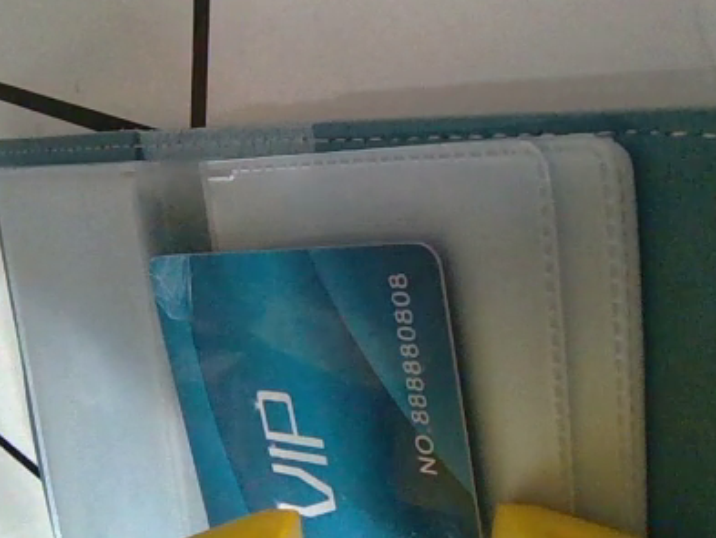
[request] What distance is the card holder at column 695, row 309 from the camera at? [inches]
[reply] 2.8
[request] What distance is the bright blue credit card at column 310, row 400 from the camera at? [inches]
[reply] 4.0
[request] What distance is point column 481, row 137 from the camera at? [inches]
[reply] 3.3
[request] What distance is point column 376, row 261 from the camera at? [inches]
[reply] 3.5
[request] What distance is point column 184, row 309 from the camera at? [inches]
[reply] 4.5
